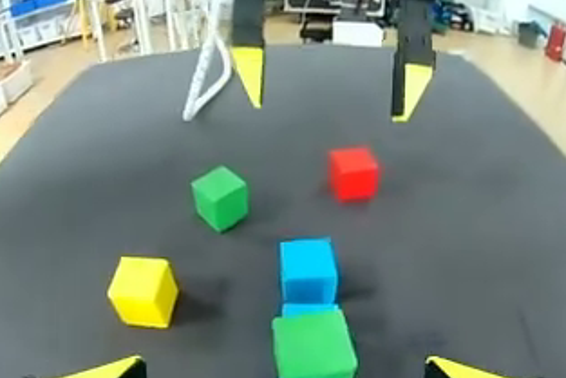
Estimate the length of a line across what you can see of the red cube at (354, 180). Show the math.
Actual size ≈ 4.0 cm
Edges: (352, 149), (356, 199)
Size in pixels = √((356 − 352)² + (199 − 149)²) = 50 px
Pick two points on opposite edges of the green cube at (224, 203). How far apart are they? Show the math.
Actual size ≈ 4.1 cm
Edges: (208, 175), (236, 223)
Size in pixels = √((236 − 208)² + (223 − 175)²) = 56 px
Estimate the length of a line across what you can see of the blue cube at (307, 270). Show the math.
Actual size ≈ 3.2 cm
Edges: (281, 270), (337, 270)
Size in pixels = 337 − 281 = 56 px
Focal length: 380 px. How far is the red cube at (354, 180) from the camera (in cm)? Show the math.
Depth = focal length × actual size / size in pixels = 380 × 4.0 / 50 = 30.4 cm
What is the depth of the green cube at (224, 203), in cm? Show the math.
Depth = focal length × actual size / size in pixels = 380 × 4.1 / 56 = 27.8 cm
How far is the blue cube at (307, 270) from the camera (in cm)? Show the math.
Depth = focal length × actual size / size in pixels = 380 × 3.2 / 56 = 21.7 cm
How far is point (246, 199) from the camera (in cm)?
28.2
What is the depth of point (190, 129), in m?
0.384
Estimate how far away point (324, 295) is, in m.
0.222
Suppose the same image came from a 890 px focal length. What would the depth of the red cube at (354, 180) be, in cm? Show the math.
Depth = focal length × actual size / size in pixels = 890 × 4.0 / 50 = 71.2 cm
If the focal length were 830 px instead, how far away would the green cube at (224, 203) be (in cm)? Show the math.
Depth = focal length × actual size / size in pixels = 830 × 4.1 / 56 = 60.8 cm
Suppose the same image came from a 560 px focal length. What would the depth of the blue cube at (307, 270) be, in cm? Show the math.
Depth = focal length × actual size / size in pixels = 560 × 3.2 / 56 = 32.0 cm
